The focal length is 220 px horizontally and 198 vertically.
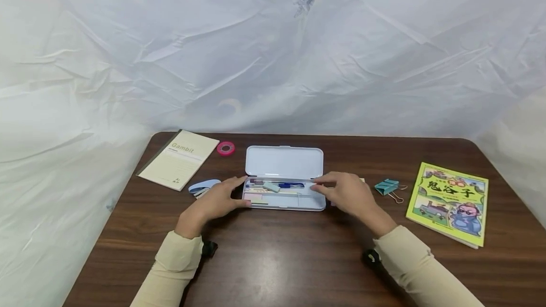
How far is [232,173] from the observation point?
606mm

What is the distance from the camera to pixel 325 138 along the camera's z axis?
0.725 meters

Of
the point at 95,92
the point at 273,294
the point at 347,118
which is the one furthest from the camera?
the point at 347,118

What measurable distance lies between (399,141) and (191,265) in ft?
2.306

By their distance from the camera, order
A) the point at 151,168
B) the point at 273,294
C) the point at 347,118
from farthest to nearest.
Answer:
the point at 347,118, the point at 151,168, the point at 273,294

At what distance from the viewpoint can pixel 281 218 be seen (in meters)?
0.524

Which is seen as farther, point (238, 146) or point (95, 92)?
point (238, 146)

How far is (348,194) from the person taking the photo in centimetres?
43.6

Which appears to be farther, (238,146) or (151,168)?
(238,146)

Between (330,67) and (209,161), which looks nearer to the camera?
(330,67)

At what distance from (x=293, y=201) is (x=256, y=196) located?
8.9 cm

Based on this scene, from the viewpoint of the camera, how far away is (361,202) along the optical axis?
1.390 ft

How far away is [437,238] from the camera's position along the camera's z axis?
0.505 metres

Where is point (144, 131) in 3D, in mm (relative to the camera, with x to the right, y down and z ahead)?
(-381, -73, 634)

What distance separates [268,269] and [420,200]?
1.335ft

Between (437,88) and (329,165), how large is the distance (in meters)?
0.324

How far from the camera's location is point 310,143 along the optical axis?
705mm

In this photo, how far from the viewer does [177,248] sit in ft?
1.220

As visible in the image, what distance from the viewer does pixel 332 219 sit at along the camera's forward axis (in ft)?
1.695

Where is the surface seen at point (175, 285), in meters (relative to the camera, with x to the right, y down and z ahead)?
(-0.165, 0.248, 0.357)

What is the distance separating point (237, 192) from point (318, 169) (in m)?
0.219

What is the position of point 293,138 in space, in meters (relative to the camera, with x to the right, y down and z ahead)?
(0.068, -0.053, 0.730)

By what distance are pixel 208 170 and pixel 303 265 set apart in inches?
13.72
